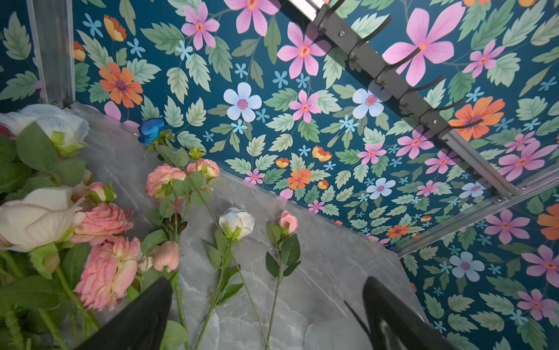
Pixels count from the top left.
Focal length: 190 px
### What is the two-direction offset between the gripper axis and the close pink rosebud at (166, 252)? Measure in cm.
Move 15.4 centimeters left and 13.6 centimeters down.

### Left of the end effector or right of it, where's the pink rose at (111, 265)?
Going by the photo, left.

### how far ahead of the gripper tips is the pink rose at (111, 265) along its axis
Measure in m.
Still 0.093 meters.

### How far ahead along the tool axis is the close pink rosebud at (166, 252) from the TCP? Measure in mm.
Around 148 millimeters forward.

